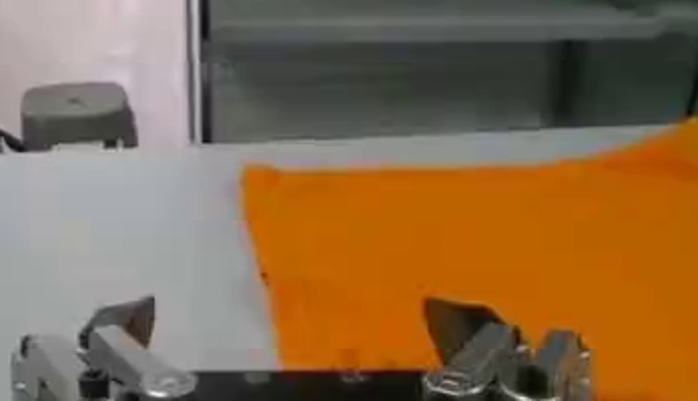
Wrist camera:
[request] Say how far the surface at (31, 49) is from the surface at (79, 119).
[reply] about 39.7 cm
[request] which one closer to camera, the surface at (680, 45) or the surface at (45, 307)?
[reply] the surface at (45, 307)
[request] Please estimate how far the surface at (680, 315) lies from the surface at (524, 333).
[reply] about 8.6 cm
